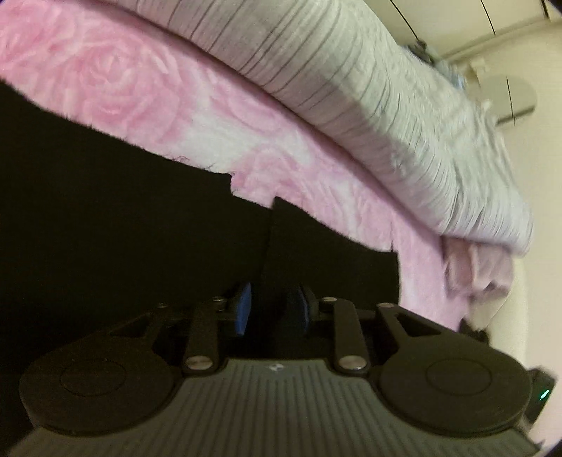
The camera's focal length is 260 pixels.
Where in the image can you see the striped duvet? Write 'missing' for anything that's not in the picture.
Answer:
<439, 147>
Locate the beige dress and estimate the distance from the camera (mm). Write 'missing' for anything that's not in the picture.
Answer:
missing
